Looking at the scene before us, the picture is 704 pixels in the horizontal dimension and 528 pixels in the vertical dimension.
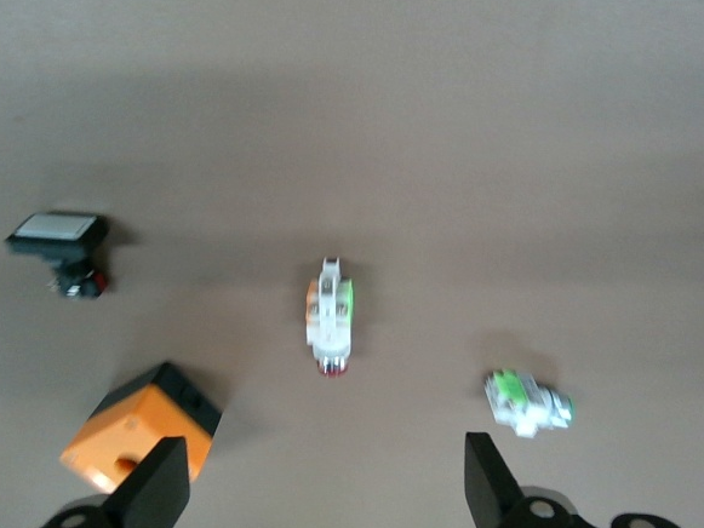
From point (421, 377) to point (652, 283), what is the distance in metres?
0.183

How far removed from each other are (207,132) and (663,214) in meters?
0.302

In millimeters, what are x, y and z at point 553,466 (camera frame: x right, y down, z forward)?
(181, 183, 415)

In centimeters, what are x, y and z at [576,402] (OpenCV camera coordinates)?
(18.5, 11.5, 38.1)

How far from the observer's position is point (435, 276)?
33.5 cm

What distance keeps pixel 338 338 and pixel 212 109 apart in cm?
16.7

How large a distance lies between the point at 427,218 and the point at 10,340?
0.344m

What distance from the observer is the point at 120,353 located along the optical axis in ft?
1.242

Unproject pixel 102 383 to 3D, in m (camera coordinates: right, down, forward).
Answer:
(-0.210, 0.100, 0.394)

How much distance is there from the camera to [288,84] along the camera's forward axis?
28.1cm

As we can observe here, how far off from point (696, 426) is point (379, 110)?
0.372 meters

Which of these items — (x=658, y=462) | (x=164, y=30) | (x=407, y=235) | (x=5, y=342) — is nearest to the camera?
(x=164, y=30)

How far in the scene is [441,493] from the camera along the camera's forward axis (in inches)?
17.22

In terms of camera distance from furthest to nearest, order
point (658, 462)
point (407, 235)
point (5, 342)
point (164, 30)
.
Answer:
point (658, 462), point (5, 342), point (407, 235), point (164, 30)

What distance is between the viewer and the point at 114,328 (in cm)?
36.8

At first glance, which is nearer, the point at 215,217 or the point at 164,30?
the point at 164,30

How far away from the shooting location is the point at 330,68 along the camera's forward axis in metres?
0.276

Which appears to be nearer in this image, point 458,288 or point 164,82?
point 164,82

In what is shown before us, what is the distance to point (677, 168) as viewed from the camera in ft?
0.960

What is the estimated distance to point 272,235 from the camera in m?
0.327

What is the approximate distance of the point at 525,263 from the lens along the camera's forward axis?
1.072ft

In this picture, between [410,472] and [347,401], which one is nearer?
[347,401]

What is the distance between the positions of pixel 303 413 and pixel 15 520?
0.341 m
